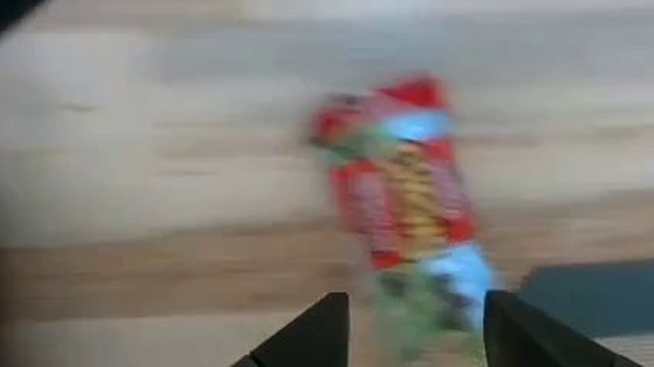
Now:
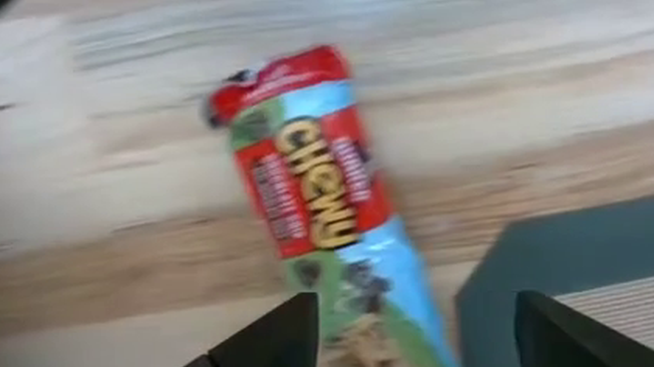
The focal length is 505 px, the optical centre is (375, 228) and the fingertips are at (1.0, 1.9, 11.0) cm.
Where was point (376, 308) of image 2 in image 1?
[454, 324]
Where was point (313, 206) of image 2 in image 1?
[408, 222]
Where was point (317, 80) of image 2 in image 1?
[421, 109]
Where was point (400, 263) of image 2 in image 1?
[479, 285]
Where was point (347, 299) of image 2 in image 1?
[429, 313]
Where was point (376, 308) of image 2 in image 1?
[454, 324]
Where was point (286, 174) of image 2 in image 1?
[386, 191]
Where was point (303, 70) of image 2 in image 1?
[404, 100]
